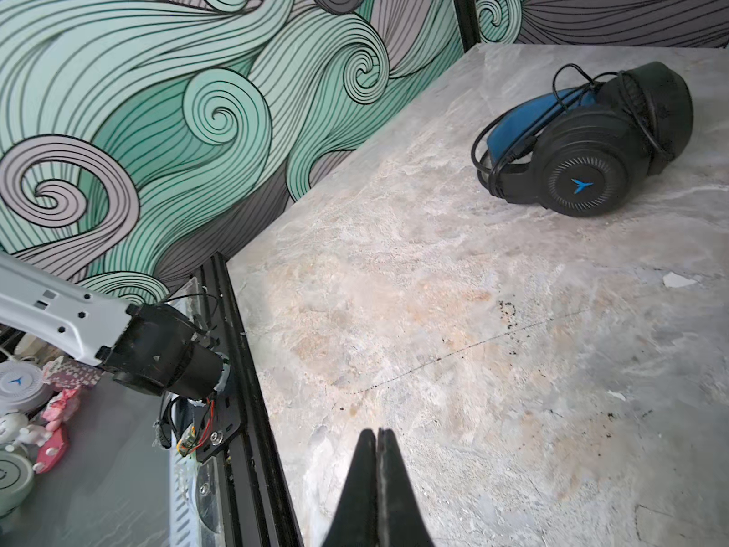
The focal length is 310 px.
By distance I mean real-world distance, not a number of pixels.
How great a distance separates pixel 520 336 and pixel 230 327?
438 millimetres

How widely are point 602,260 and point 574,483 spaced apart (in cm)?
19.3

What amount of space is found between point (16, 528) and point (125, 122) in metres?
0.610

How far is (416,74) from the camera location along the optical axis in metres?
0.693

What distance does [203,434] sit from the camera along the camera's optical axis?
40.1 centimetres

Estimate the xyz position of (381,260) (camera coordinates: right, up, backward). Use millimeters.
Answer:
(26, 17, -442)

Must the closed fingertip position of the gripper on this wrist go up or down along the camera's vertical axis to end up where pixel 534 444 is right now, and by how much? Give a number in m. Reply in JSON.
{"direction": "down", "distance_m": 0.080}

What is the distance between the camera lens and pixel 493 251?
0.363 m

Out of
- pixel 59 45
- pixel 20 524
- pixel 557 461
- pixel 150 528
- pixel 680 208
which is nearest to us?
pixel 557 461

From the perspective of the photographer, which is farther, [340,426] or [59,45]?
[59,45]

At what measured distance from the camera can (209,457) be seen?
388mm

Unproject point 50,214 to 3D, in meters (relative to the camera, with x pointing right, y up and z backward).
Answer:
(-0.527, 0.094, -0.535)

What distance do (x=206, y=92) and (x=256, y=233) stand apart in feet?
0.891

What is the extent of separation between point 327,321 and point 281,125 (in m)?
0.413

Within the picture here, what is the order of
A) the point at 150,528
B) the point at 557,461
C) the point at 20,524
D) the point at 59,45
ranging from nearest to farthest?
1. the point at 557,461
2. the point at 150,528
3. the point at 59,45
4. the point at 20,524

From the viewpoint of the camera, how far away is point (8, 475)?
0.509 meters

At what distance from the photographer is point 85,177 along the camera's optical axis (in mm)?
532

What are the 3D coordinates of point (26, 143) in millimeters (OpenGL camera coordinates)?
(-510, 184, -482)

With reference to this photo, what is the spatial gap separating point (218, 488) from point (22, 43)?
1.988 feet

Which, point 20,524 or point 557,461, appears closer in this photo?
point 557,461

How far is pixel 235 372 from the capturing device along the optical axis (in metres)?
0.450

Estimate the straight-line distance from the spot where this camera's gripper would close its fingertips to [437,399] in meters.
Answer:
0.228

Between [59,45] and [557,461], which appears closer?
[557,461]

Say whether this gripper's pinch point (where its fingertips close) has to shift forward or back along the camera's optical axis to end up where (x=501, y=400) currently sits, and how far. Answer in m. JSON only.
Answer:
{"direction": "forward", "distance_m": 0.180}

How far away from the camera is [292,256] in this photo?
55.2 cm

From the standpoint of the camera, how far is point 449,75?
64.6cm

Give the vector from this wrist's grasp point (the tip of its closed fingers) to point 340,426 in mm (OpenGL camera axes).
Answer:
(-28, -106, -240)
